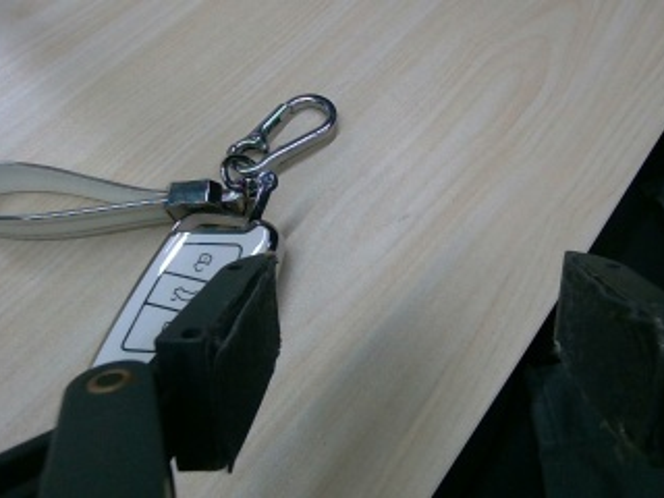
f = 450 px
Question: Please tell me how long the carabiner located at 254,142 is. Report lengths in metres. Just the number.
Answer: 0.049

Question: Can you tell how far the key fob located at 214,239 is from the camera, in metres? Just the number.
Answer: 0.137

